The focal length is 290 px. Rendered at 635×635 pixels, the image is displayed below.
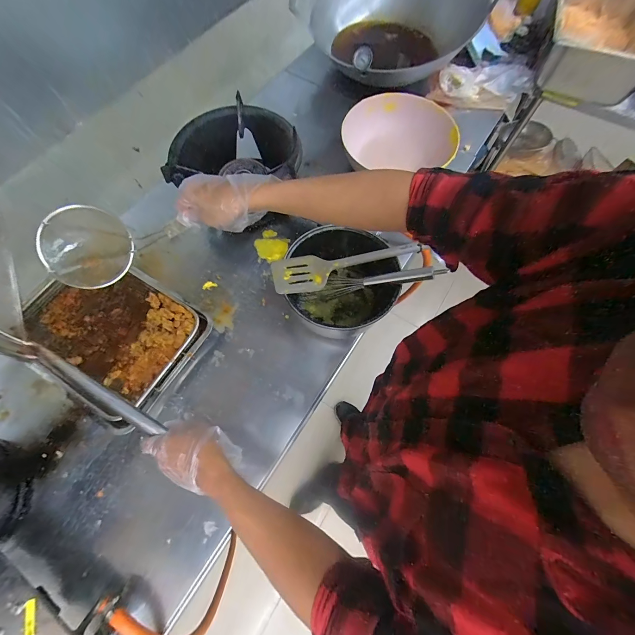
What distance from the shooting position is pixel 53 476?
22.37 inches

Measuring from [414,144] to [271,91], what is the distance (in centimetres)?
61.7

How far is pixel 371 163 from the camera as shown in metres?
1.034

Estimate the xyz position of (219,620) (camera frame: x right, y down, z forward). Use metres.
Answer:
(-0.468, 1.449, 1.392)

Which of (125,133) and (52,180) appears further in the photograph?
(125,133)

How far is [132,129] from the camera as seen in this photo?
3.072 feet

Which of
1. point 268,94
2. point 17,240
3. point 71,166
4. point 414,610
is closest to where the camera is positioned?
point 414,610

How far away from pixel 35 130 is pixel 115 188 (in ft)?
0.840

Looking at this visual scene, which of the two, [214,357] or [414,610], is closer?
[414,610]

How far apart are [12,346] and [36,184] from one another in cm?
59.3

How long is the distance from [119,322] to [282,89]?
3.350ft

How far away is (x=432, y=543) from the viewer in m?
0.219

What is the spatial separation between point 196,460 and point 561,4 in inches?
61.43

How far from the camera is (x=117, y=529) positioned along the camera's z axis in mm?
541

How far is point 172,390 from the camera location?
632mm

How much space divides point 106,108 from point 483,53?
3.758 feet

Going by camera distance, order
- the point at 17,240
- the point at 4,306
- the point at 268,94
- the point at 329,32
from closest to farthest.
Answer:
the point at 4,306
the point at 17,240
the point at 329,32
the point at 268,94

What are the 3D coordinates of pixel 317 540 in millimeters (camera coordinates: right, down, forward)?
(0, 274, 357)

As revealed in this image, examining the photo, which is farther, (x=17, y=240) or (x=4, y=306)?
(x=17, y=240)

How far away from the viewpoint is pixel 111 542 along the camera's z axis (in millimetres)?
536

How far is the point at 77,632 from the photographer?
17.55 inches

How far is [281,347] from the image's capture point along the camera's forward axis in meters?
0.691

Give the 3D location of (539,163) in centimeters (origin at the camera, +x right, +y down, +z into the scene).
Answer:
(117.6, -81.8, 154.5)
